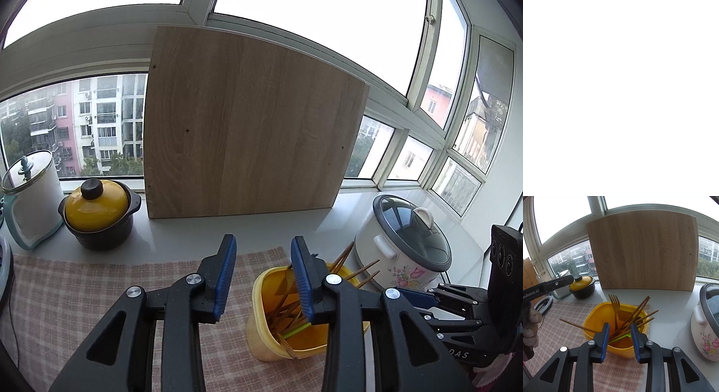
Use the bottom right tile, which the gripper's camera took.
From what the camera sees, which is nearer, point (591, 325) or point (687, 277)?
point (591, 325)

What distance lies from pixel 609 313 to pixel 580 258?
1.857 ft

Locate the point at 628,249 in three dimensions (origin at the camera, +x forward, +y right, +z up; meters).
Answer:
(0.408, 0.038, 0.212)

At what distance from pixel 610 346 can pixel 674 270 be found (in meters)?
0.435

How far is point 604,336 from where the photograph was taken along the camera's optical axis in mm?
87

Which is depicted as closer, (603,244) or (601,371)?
(601,371)

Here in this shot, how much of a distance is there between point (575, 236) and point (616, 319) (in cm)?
53.4

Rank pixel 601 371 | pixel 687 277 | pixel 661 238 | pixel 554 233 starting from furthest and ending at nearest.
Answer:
pixel 554 233, pixel 687 277, pixel 661 238, pixel 601 371

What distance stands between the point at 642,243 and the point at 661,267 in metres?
0.144

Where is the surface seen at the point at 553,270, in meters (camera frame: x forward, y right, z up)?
(0.754, -0.694, 0.260)

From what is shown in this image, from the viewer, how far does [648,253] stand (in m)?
0.394

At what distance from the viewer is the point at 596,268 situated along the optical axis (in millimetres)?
507

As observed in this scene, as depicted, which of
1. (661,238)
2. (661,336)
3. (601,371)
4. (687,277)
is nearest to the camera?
(601,371)

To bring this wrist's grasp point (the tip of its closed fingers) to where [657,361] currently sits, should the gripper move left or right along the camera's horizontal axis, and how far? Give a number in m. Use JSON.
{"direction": "right", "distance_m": 0.029}

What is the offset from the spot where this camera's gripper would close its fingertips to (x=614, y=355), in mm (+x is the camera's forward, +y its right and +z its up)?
(132, -18, -155)

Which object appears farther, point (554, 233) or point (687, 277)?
point (554, 233)

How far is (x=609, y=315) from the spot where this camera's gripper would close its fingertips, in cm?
15.5

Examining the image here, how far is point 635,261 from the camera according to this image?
0.434 metres

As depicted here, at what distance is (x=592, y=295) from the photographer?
1.776 ft

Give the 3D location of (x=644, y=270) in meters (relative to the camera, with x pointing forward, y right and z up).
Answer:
(0.445, 0.119, 0.119)

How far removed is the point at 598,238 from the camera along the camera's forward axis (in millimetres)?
405

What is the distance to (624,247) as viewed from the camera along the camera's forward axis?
1.329 feet

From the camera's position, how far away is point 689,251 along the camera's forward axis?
32.0 centimetres

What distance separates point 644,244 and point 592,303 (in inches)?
15.80

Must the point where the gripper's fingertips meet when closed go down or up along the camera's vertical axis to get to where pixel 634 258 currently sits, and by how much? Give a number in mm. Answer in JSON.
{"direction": "up", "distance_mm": 217}

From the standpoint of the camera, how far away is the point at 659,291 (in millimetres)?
471

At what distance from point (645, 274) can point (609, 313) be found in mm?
291
